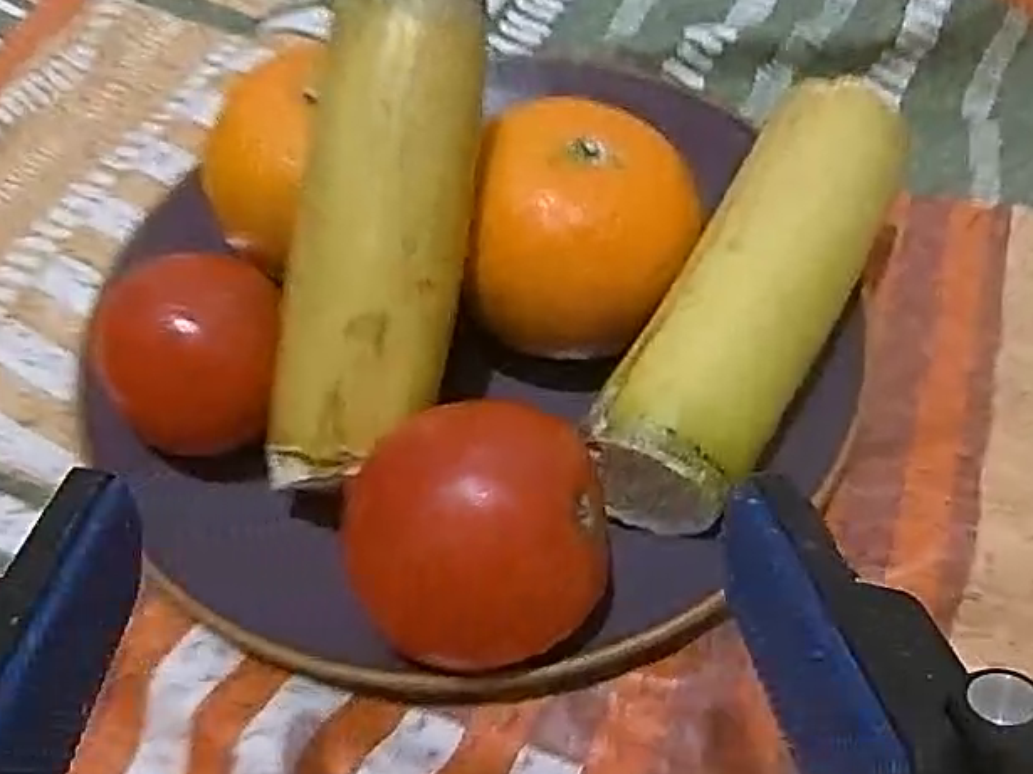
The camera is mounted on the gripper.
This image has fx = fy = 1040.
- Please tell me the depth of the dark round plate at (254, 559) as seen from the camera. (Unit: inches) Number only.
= 8.5
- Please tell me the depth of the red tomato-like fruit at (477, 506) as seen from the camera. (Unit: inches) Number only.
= 6.7
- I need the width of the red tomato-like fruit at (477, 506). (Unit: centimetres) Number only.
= 4.7
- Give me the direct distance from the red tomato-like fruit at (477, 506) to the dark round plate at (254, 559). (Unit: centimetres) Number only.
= 6.9
